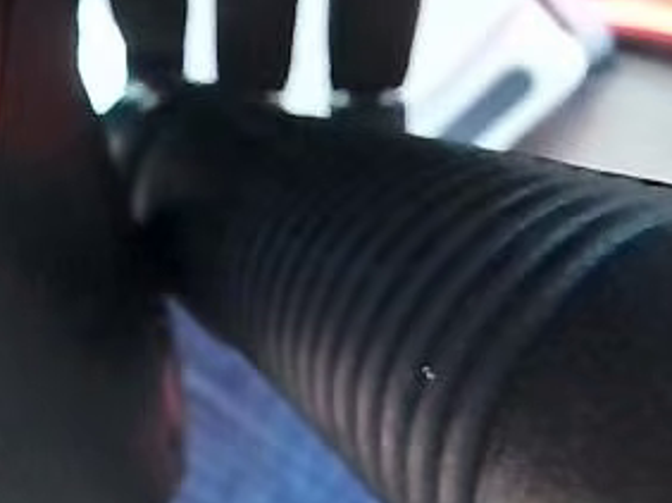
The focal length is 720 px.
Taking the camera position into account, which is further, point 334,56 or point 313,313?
point 334,56

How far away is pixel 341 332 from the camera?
6.8 cm

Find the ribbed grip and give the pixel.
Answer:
(563,396)

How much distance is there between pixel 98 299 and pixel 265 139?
2.9 cm

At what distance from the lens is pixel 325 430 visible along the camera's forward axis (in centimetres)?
7.2

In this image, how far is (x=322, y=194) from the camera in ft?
0.248

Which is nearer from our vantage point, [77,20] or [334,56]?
[77,20]

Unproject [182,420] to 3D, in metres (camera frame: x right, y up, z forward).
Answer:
(-0.020, -0.022, 0.091)

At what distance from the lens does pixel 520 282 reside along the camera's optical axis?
0.199 ft

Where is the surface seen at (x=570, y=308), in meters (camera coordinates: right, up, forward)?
(0.017, -0.004, 0.059)

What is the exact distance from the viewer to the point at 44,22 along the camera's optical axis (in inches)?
2.49

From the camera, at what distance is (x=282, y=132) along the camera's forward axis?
0.088 meters

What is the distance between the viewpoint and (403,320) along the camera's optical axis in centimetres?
6.4

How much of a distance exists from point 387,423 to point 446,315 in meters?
0.011

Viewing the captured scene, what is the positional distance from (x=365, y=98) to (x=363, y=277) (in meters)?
0.070

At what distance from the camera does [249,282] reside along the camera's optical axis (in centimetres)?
7.8

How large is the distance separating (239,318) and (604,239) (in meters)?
0.037
